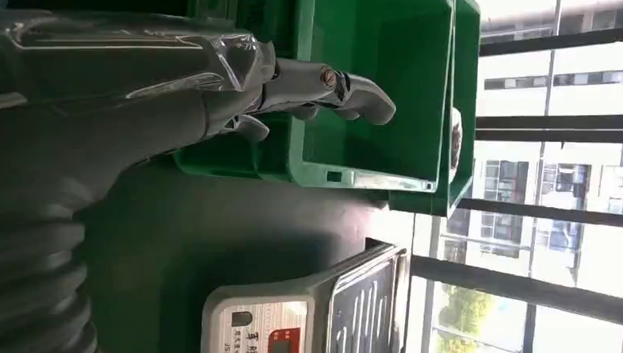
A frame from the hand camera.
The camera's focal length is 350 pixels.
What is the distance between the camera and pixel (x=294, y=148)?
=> 7.7 in.
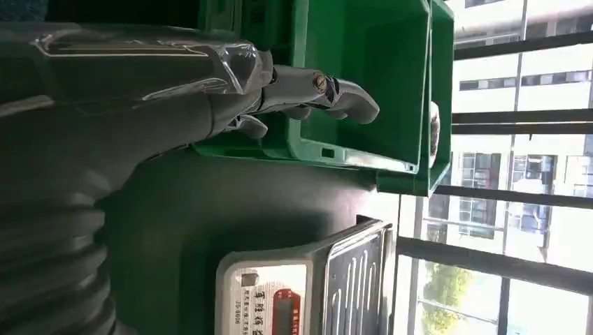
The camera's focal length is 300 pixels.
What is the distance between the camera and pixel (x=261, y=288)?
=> 11.3 in.
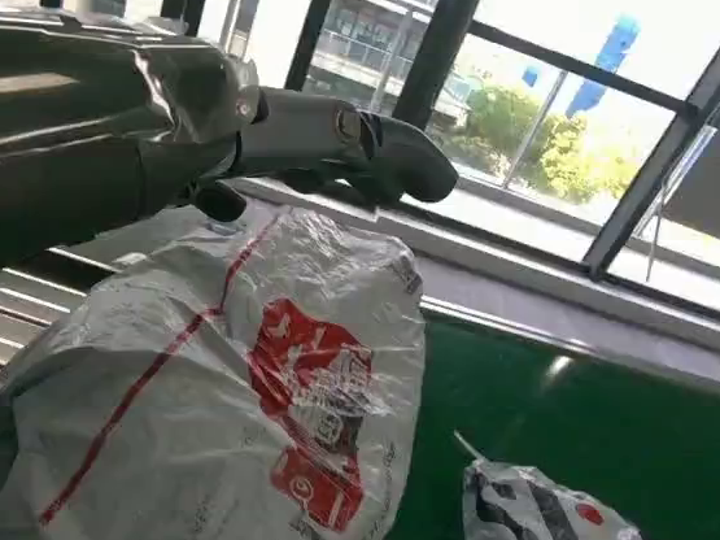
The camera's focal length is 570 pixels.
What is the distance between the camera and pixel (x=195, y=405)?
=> 8.2 in.
